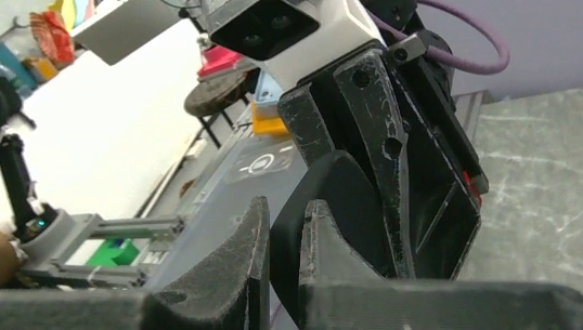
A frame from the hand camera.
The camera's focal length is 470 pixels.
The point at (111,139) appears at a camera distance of 2.743 metres.
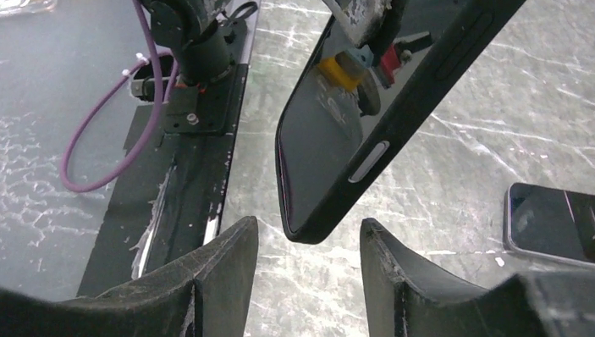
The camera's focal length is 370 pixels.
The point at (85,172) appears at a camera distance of 0.415 metres.
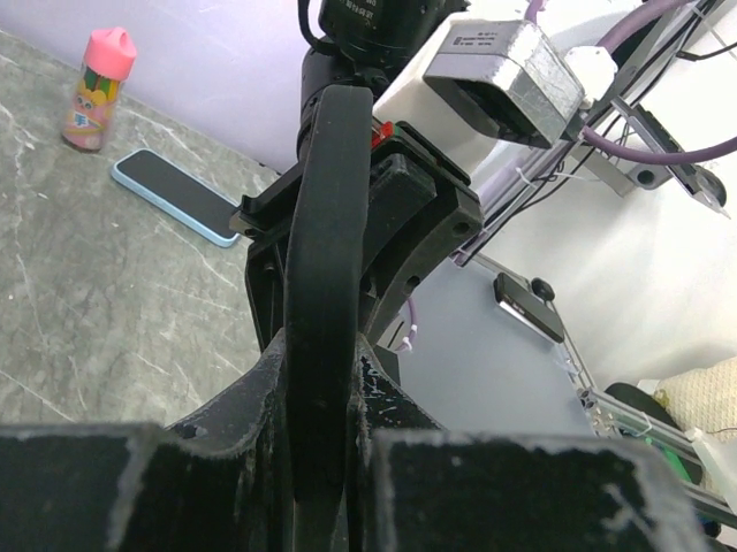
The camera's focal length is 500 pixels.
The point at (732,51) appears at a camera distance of 0.766 metres.
